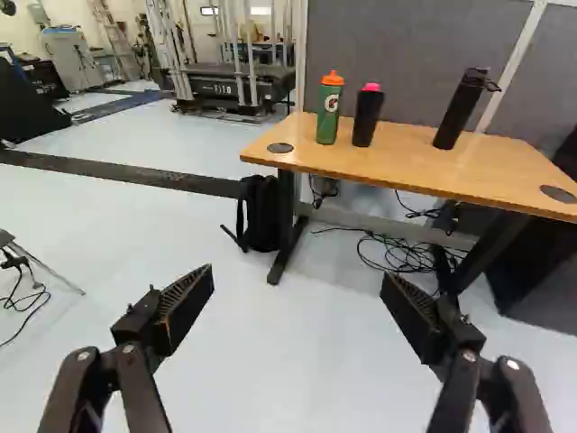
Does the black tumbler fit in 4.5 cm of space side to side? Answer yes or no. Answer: No
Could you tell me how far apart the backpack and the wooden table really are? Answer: 80.0 cm
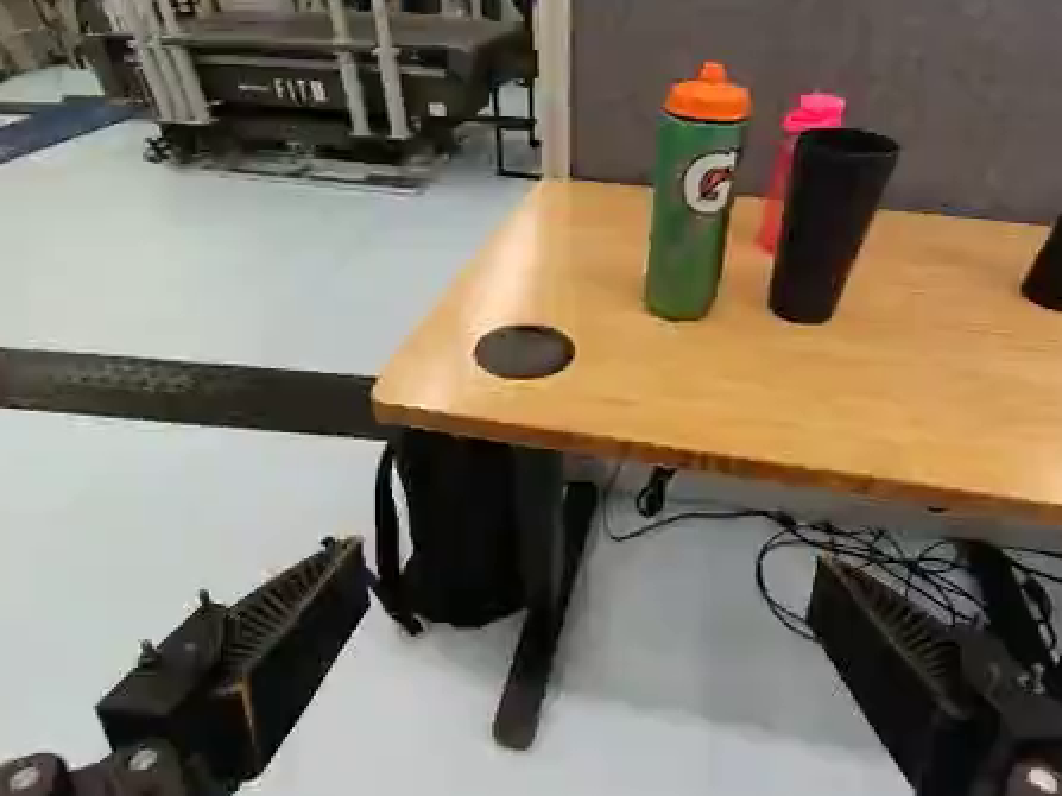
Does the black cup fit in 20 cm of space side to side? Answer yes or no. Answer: Yes
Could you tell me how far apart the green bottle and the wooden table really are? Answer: 27.9 cm
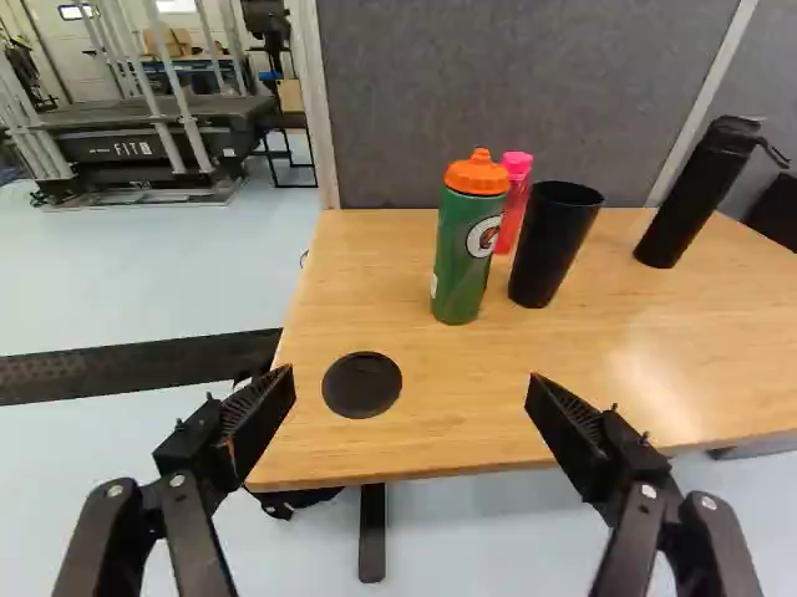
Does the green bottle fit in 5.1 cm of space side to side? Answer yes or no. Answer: No
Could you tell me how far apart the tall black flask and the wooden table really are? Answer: 57.6 cm
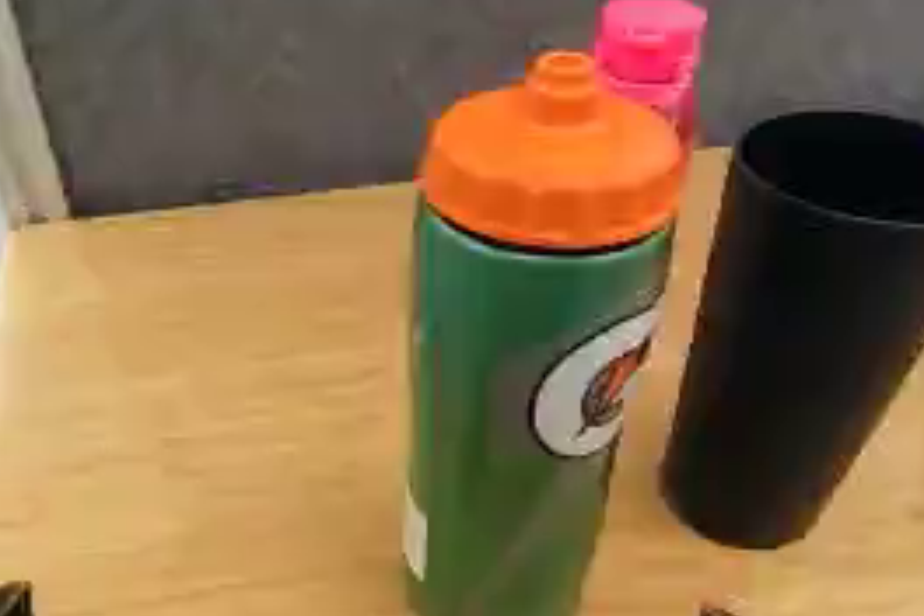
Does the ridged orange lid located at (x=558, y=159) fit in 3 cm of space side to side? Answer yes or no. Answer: No
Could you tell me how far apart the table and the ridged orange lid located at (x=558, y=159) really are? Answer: 28.5 cm
